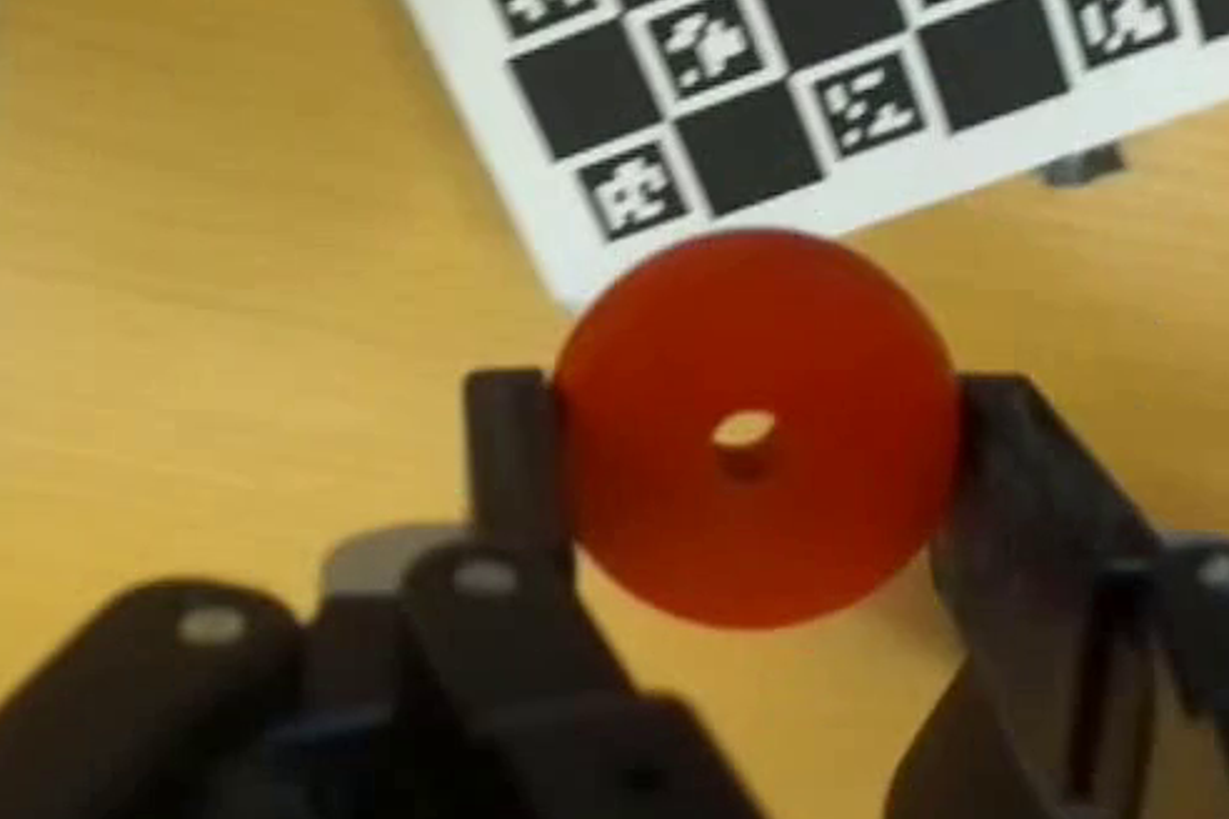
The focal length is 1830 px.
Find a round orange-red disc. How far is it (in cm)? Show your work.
Position in the image: (753, 363)
Endpoints: (740, 232), (779, 625)
Apparent size = sqrt((779 - 740)^2 + (625 - 232)^2) = 395 px
Physical size ≈ 3.4 cm
Depth = focal length * physical size / apparent size = 1830 * 3.4 / 395 = 15.8 cm
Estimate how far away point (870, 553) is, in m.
0.155
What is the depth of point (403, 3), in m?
0.300
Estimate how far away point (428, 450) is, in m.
0.354
